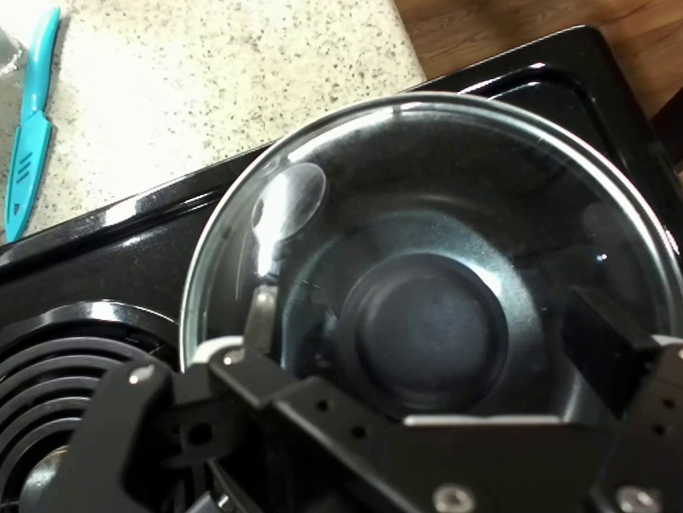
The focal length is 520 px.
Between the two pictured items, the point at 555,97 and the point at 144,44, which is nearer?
the point at 555,97

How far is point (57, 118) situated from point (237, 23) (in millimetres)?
164

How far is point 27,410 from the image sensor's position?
31.0 centimetres

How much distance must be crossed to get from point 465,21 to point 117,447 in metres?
1.432

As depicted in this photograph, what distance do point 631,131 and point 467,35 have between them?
1.138 meters

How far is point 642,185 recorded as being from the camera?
0.977 ft

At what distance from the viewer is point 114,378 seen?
0.348ft

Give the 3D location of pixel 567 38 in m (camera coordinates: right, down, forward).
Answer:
(0.135, -0.130, 0.316)

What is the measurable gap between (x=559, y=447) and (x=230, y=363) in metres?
0.067

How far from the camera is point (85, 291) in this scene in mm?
337

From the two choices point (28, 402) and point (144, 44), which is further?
point (144, 44)

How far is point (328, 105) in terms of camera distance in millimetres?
388

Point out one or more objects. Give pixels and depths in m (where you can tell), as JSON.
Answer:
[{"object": "glass lid", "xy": [410, 157]}, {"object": "turquoise knife", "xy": [30, 157], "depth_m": 0.402}, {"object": "counter", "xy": [155, 92], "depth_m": 0.409}]

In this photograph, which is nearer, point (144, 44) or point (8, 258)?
point (8, 258)

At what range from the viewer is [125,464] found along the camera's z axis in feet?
0.272

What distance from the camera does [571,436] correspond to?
0.095 meters

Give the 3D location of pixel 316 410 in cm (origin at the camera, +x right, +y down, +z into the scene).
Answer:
(-0.4, 2.7, 9.1)

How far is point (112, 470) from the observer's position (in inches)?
3.21
